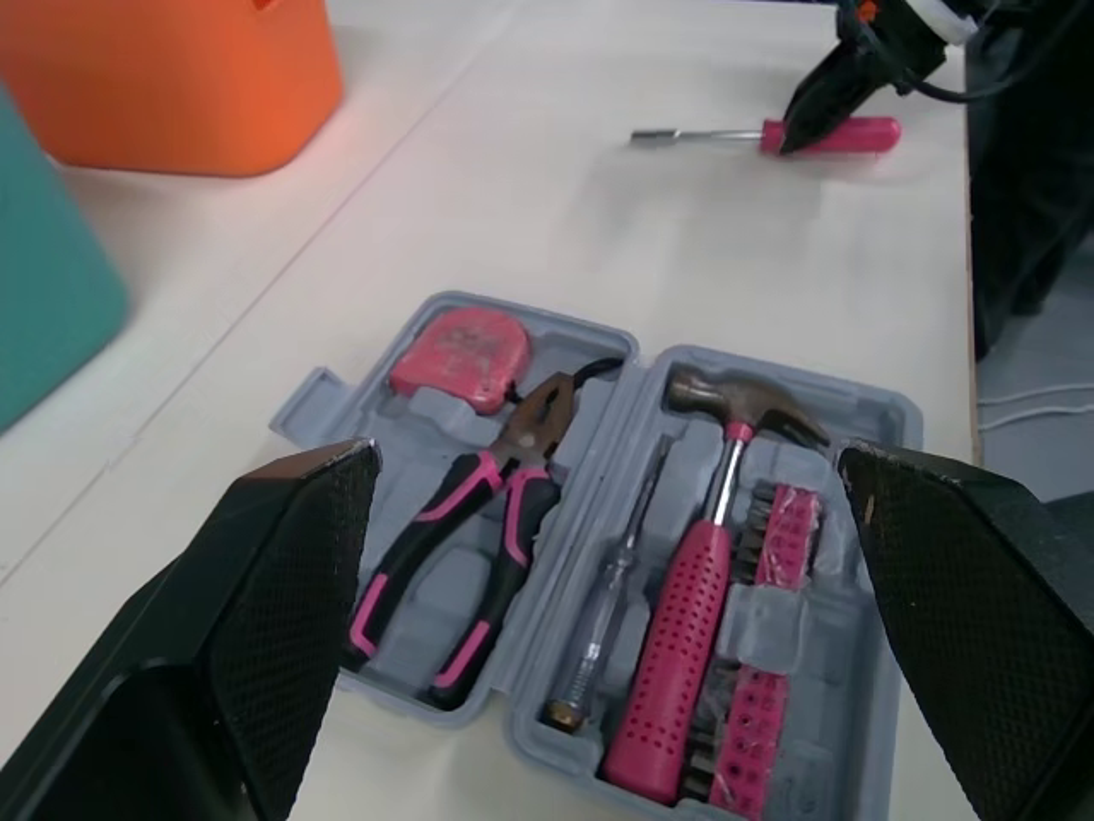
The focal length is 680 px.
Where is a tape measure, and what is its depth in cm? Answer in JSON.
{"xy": [453, 360], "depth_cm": 33.0}
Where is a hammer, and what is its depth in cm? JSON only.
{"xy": [710, 515], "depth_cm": 27.0}
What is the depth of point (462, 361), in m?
0.328
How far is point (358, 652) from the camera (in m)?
0.244
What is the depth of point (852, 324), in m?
0.351
